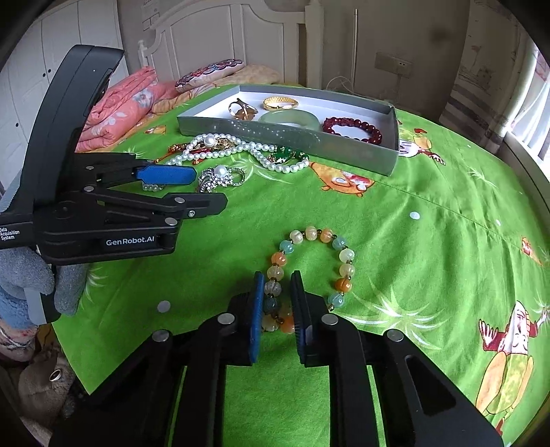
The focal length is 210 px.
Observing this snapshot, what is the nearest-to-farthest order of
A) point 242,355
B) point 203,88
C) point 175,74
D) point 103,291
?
point 242,355 < point 103,291 < point 203,88 < point 175,74

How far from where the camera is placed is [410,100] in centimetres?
73.6

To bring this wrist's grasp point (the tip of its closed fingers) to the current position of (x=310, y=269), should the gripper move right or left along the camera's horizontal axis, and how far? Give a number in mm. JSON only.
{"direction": "right", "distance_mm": 20}

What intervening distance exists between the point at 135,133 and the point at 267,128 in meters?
0.293

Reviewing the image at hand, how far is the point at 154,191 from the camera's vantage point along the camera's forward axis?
0.194m

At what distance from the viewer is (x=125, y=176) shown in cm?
14.0

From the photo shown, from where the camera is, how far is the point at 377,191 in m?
0.179

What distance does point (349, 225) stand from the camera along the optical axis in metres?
0.156

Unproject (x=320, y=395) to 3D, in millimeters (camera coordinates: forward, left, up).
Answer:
(85, -23, -90)

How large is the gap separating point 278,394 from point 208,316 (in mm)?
62

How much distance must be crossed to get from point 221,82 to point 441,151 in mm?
892

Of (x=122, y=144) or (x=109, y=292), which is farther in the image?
(x=122, y=144)

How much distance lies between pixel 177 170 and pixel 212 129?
0.102 metres

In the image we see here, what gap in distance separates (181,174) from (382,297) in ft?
0.627

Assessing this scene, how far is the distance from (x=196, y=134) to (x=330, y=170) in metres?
0.193

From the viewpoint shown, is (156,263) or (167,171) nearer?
(156,263)

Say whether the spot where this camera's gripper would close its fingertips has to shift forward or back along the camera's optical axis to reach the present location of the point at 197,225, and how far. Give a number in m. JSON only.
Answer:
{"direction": "forward", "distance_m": 0.033}

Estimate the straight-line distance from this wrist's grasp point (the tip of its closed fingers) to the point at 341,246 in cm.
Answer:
5.1

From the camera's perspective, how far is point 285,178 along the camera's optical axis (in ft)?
0.635

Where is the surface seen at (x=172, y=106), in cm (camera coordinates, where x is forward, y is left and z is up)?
(82.2, 51.3, 59.3)

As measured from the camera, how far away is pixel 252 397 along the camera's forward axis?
0.282ft

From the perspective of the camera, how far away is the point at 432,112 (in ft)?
2.320

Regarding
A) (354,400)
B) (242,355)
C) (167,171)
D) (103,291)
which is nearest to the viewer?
(354,400)

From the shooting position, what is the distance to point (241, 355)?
2.51 inches

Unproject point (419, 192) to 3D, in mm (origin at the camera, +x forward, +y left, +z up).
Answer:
(175, -143, 35)

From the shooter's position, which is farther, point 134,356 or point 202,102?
point 202,102

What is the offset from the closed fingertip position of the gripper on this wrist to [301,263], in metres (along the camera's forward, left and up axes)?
(0.009, -0.015, 0.013)
